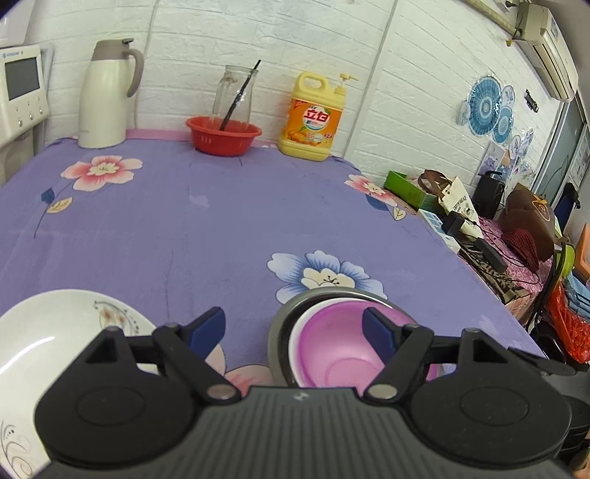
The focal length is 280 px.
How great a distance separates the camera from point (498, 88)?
0.921 meters

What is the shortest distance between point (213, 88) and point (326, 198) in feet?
1.441

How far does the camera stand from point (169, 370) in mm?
74

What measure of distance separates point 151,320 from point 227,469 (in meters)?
0.205

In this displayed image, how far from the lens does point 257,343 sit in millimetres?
222

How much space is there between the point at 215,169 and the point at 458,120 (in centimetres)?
103.1

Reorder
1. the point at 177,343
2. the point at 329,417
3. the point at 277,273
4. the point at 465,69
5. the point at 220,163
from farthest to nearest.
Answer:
1. the point at 465,69
2. the point at 220,163
3. the point at 277,273
4. the point at 177,343
5. the point at 329,417

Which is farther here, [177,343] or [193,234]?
[193,234]

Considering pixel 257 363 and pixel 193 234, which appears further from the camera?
pixel 193 234

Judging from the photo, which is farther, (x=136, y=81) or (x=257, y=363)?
(x=136, y=81)

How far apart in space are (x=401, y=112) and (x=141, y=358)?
3.335 ft

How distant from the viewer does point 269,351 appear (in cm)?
17.0

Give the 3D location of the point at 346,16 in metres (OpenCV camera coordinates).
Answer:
(0.123, -0.669, 0.589)

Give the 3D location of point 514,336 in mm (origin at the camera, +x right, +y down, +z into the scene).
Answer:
(330, 143, 320)

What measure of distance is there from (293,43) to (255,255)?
2.083 ft

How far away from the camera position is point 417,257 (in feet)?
1.419

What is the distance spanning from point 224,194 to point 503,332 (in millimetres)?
493

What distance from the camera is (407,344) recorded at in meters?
0.085

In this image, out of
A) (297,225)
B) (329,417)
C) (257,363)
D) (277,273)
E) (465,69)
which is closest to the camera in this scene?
(329,417)

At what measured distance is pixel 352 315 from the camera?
0.216 m

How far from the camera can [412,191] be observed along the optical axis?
2.977 feet

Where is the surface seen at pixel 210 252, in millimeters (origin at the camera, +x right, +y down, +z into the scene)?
(-107, 9, 301)

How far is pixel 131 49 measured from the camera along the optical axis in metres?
0.389
